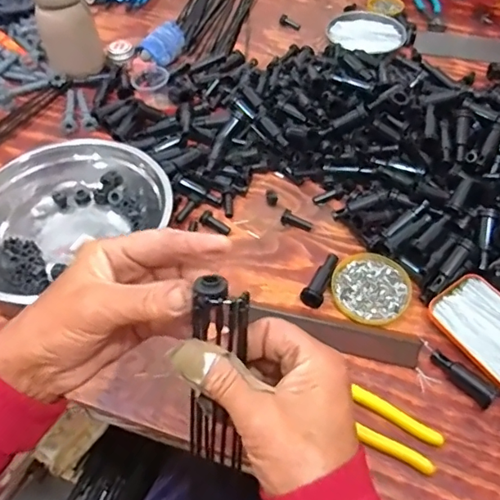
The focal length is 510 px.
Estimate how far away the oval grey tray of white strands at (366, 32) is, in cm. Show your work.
Endpoints: (327, 25), (406, 39)
True size: about 14.1 cm
Size in the image = sqrt((406 - 327)^2 + (39 - 25)^2) = 80 px
Distance = focal length * true size / size in the image = 510 * 14.1 / 80 = 89.9 cm
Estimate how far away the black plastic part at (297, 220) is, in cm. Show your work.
Endpoints: (281, 214), (310, 231)
True size: about 4.0 cm
Size in the image = sqrt((310 - 281)^2 + (231 - 214)^2) = 34 px
Distance = focal length * true size / size in the image = 510 * 4.0 / 34 = 60.0 cm
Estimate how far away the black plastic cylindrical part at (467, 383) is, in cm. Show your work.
Endpoints: (433, 351), (492, 403)
True size: about 7.3 cm
Size in the image = sqrt((492 - 433)^2 + (403 - 351)^2) = 79 px
Distance = focal length * true size / size in the image = 510 * 7.3 / 79 = 47.1 cm
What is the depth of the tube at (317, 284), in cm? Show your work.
Endpoints: (330, 253), (308, 307)
True size: about 6.3 cm
Size in the image = sqrt((330 - 308)^2 + (307 - 253)^2) = 58 px
Distance = focal length * true size / size in the image = 510 * 6.3 / 58 = 55.4 cm
